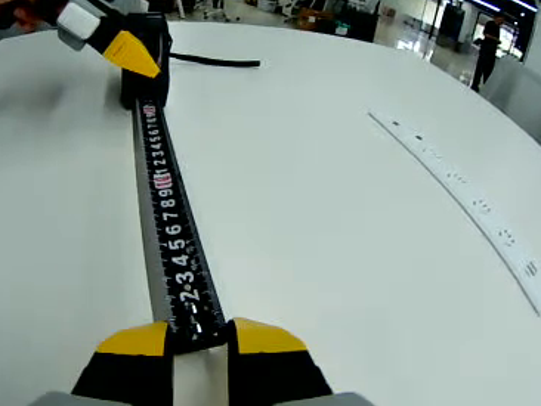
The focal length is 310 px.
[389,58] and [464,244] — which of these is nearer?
[464,244]

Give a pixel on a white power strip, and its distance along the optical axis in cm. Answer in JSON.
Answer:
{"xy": [458, 186], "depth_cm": 28.9}

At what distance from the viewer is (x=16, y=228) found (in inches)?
5.56

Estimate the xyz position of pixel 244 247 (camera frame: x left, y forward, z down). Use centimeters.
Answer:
(1.4, 17.8, 2.5)

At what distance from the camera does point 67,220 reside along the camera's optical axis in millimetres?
157

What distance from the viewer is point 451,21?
181.61 inches

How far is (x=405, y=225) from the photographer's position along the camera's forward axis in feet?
0.737

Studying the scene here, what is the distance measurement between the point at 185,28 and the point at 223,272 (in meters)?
0.545

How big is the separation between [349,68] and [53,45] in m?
0.519

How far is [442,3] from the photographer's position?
466.4 cm

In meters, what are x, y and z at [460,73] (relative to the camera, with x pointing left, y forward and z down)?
(-3.392, 4.330, -2.058)

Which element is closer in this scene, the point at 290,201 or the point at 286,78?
the point at 290,201

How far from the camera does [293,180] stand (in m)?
0.233

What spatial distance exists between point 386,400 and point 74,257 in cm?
17.9

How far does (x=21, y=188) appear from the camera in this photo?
16.3cm

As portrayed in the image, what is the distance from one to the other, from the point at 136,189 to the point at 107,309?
0.287ft

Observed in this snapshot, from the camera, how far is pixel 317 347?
14.2 centimetres

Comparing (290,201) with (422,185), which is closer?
(290,201)

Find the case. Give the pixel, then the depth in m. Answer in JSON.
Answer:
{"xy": [152, 30], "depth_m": 0.230}
